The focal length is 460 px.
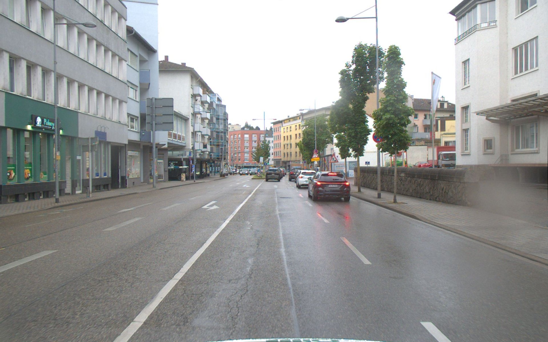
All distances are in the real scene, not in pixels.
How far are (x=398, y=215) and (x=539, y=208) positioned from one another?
4479 mm

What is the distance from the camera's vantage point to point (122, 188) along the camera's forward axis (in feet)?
130

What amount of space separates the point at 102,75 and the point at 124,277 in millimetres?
30398

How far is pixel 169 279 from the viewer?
21.3ft

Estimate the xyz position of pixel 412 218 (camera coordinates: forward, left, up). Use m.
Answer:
(15.19, -4.42, -1.59)

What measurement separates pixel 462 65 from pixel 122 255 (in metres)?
38.3

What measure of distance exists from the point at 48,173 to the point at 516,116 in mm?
31709

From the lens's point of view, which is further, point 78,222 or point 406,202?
point 406,202

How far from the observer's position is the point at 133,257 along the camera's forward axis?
8.04 m

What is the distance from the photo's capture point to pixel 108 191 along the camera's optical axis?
116 feet

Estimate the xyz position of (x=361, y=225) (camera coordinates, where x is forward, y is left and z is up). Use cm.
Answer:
(1338, -241, -157)

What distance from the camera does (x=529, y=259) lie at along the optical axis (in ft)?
27.2

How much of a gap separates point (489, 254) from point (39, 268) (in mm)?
7829

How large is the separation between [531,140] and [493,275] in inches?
1212

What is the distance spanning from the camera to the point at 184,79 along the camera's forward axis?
230 ft

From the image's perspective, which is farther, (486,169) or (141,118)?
(141,118)

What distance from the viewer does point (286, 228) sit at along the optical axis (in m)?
12.3

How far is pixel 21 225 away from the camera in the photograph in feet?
47.0

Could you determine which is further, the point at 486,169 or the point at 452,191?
the point at 486,169

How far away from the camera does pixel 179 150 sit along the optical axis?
70134mm

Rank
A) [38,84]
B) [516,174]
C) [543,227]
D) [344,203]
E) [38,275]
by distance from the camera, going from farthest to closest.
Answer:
[516,174], [38,84], [344,203], [543,227], [38,275]

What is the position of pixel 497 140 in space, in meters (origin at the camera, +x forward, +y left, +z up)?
(36.06, -17.16, 2.05)

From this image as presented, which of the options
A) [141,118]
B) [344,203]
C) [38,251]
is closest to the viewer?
[38,251]
